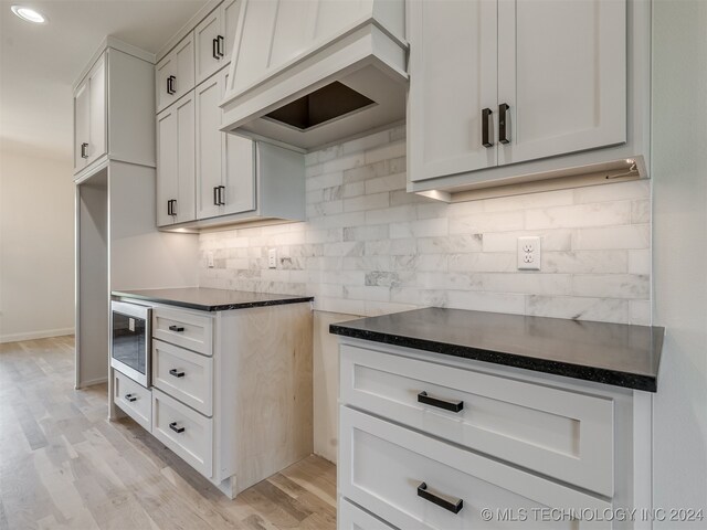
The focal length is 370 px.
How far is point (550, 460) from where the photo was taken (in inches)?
29.5

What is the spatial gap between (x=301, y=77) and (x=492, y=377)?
3.93 feet

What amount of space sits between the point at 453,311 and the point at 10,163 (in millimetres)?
6502

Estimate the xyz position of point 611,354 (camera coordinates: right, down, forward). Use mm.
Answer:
(540, 188, 776)

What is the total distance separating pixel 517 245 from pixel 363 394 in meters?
0.77

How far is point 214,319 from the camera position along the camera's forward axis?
1.70 m

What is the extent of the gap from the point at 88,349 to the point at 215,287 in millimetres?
1610

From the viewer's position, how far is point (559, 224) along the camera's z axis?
1.26m

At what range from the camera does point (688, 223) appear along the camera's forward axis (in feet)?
3.43

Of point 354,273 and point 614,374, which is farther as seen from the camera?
point 354,273

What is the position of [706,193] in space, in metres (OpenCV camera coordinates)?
(0.97, -0.20, 1.02)

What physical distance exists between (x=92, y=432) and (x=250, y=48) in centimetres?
255

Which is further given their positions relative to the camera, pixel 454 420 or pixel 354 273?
pixel 354 273

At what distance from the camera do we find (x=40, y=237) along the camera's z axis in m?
5.37

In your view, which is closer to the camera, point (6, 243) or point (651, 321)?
point (651, 321)

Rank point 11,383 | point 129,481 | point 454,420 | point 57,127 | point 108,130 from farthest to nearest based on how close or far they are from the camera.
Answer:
point 57,127
point 11,383
point 108,130
point 129,481
point 454,420

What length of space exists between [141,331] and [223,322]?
0.84 meters

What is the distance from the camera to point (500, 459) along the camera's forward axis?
2.69 feet

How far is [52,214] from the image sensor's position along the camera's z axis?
5.49 metres

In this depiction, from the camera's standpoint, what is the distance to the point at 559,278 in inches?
49.4

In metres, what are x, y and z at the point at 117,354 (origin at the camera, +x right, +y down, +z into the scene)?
(-1.62, 0.62, 2.54)

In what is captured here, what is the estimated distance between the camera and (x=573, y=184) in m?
1.22

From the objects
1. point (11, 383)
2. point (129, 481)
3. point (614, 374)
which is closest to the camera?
point (614, 374)
